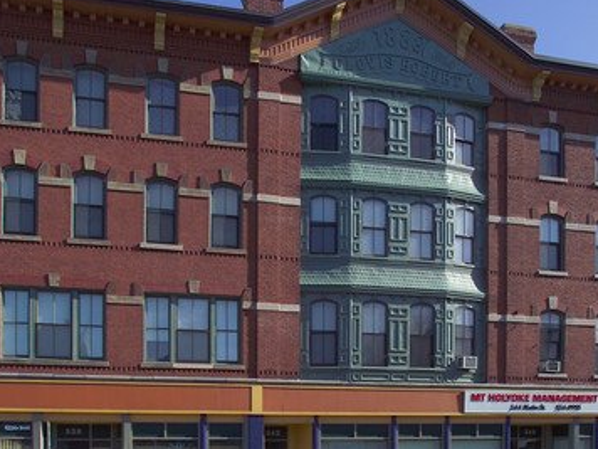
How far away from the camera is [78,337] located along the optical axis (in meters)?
25.8

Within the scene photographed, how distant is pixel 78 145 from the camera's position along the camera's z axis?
2631cm

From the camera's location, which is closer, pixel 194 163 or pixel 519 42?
pixel 194 163

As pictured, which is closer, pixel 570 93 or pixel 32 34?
pixel 32 34

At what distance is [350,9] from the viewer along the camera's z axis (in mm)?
28848

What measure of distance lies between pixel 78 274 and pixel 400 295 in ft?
29.7

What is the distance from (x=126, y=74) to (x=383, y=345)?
1033cm

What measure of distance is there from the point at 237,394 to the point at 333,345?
312cm

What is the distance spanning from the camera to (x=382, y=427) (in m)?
28.4

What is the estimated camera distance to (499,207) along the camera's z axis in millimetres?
30426

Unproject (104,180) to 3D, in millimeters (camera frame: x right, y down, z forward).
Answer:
(-5115, -1150, 26508)

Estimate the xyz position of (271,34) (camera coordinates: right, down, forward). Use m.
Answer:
(-0.77, -5.27, 27.89)

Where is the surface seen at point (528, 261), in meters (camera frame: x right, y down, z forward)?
(7.07, 1.14, 30.57)

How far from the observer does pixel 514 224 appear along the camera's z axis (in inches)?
1199

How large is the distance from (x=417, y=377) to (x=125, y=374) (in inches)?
331

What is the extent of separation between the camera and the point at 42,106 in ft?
85.3

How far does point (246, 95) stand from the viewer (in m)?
27.8

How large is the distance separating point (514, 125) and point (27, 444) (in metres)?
16.9

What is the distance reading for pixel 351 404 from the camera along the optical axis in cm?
2766

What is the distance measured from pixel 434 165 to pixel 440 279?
3358mm
